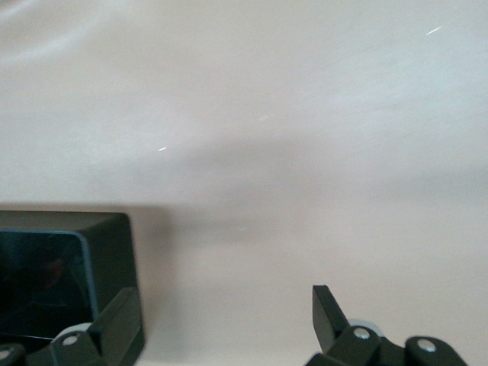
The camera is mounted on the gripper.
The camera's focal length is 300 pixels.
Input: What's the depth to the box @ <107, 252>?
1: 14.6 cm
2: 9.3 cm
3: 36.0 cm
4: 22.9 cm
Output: 3: 36.0 cm
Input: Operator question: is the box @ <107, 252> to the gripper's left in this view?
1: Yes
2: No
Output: 1: Yes
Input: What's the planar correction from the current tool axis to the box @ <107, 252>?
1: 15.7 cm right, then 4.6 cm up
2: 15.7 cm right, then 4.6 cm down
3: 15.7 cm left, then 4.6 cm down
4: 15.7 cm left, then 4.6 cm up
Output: 3: 15.7 cm left, then 4.6 cm down
